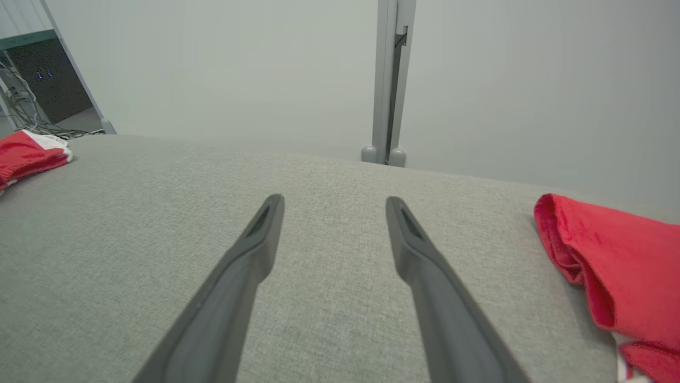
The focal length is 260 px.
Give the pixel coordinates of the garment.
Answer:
(26, 152)

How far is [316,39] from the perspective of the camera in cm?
53.0

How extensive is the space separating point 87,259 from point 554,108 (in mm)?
705

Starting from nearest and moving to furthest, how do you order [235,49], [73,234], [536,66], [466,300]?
[466,300]
[73,234]
[536,66]
[235,49]

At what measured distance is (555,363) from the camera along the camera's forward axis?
148mm

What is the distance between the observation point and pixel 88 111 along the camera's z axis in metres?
1.67

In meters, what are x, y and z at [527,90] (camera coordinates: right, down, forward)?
(0.349, -0.179, 0.466)

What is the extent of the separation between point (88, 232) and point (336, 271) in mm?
251

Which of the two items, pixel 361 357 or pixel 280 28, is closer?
pixel 361 357

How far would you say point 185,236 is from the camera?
9.39 inches

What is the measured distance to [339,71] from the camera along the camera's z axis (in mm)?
552

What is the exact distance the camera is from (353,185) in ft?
0.99

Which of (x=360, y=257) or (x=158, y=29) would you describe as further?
(x=158, y=29)

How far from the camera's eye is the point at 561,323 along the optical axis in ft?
0.55

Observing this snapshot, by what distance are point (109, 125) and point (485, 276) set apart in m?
1.22

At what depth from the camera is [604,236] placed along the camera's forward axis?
0.634 feet

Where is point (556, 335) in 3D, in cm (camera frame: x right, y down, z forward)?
(14.2, 9.6, 16.0)

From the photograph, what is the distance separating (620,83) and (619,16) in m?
0.11
